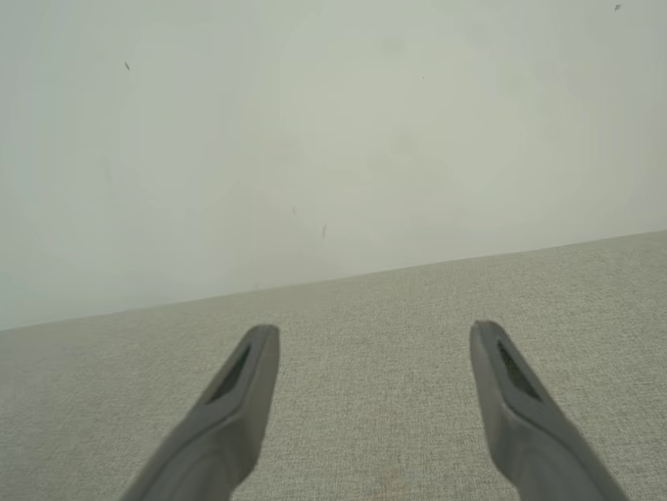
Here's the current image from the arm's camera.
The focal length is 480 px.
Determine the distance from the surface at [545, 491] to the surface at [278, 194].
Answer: 24.4 inches
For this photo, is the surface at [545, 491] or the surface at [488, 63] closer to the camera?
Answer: The surface at [545, 491]
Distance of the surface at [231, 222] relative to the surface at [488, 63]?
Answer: 15.1 inches
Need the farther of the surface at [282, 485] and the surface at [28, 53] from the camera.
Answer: The surface at [28, 53]
